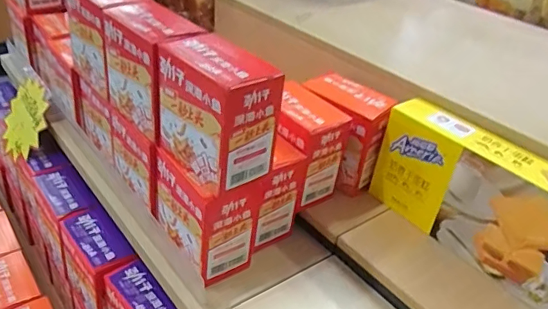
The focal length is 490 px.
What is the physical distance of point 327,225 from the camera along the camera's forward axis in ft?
2.127

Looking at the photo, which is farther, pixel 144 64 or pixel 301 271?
pixel 301 271

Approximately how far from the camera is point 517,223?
1.787ft

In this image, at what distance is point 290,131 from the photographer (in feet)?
1.980

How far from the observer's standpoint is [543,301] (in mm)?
545

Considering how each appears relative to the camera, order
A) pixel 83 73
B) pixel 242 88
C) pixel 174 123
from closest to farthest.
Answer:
pixel 242 88 → pixel 174 123 → pixel 83 73

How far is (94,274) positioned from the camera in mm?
642

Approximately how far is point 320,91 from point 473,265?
0.297 meters

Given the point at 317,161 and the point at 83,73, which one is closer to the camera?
the point at 317,161

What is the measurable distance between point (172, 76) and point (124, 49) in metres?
0.102

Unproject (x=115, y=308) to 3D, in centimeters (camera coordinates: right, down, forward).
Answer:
(-21.0, 20.3, 62.8)

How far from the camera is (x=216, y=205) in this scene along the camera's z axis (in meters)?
0.503

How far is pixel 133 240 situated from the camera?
2.148 feet

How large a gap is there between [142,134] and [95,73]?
0.159 meters

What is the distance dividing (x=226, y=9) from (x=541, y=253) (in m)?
0.710

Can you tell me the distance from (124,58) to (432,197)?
0.415 metres

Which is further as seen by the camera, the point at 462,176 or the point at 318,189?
the point at 318,189

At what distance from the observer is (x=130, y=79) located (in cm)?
57.7

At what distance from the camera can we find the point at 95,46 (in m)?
0.634

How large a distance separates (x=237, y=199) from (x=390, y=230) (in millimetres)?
239

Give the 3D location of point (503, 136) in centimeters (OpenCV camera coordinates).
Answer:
(26.6, -2.1, 58.8)

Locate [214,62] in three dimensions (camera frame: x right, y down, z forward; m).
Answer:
(-0.059, -0.090, 0.477)

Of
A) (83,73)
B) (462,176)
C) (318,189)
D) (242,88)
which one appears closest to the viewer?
(242,88)
